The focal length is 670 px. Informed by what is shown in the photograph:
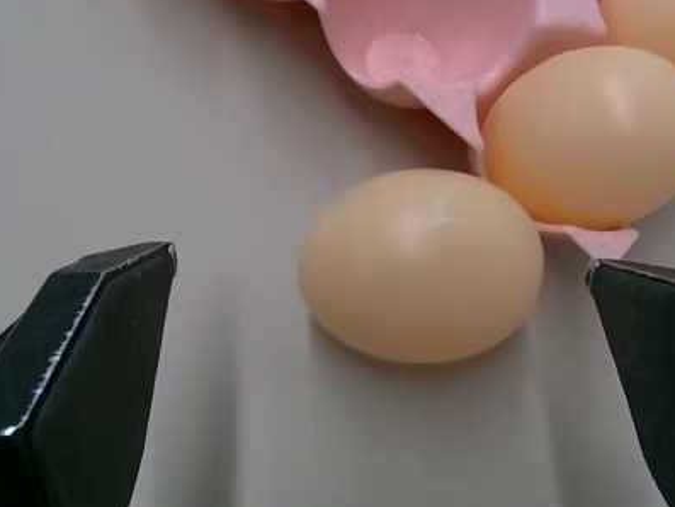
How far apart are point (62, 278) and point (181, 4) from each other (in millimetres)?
125

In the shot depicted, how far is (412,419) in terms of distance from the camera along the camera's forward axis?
0.13 meters

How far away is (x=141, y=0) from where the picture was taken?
0.575ft

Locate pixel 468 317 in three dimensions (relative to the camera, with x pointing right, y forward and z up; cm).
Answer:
(2.3, 11.9, -1.1)

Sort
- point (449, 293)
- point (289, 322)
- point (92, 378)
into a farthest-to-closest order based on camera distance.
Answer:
1. point (289, 322)
2. point (449, 293)
3. point (92, 378)

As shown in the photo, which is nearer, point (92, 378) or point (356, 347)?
point (92, 378)

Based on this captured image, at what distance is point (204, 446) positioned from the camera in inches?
5.02

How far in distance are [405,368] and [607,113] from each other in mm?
64

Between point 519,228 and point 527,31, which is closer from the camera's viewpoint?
point 519,228

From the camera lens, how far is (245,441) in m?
0.13

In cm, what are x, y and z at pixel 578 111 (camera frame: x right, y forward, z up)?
(4.7, 12.9, 2.8)

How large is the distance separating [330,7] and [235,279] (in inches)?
2.43

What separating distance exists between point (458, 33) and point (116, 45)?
8.5cm

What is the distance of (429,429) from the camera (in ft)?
0.44

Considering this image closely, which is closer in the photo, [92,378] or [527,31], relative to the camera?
[92,378]

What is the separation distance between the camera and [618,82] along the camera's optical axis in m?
0.13

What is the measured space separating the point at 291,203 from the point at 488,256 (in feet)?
0.17

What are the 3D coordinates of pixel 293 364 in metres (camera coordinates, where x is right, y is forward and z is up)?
(-0.009, 0.136, -0.022)

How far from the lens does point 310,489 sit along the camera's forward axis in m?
0.13

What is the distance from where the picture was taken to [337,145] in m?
0.16

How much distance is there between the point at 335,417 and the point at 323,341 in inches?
0.62

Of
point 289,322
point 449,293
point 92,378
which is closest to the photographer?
point 92,378

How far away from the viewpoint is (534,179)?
133mm
